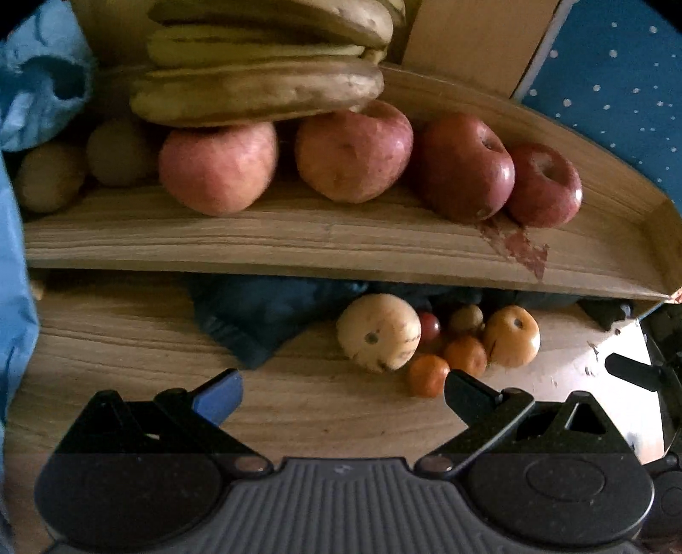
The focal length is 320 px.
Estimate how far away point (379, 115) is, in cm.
14.5
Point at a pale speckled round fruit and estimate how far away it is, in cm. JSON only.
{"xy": [378, 333], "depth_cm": 17.9}
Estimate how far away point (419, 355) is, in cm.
21.1
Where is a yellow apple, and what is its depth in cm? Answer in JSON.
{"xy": [512, 336], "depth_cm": 20.0}
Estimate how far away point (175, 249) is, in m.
0.15
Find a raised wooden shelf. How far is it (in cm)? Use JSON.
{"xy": [299, 243], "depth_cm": 16.6}
